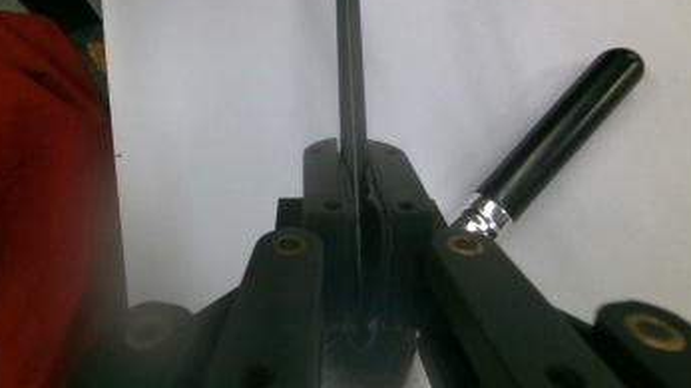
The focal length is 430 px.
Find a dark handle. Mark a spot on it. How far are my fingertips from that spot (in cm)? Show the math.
Where the fingertips would meet: pixel (345, 173), depth ≈ 11.2 cm
Dark handle: pixel (512, 186), depth ≈ 14.8 cm
Forward = object depth - fingertip depth = 14.8 - 11.2 = 3.6 cm
Right of the fingertips ≈ 6.0 cm
Down from the fingertips ≈ 0.7 cm
Total distance = sqrt(forward^2 + right^2 + down^2) = sqrt(3.6^2 + 6.0^2 + 0.7^2) = 7.0 cm
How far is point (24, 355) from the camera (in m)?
0.201
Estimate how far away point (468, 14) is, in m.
0.186
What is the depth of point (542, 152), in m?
0.150
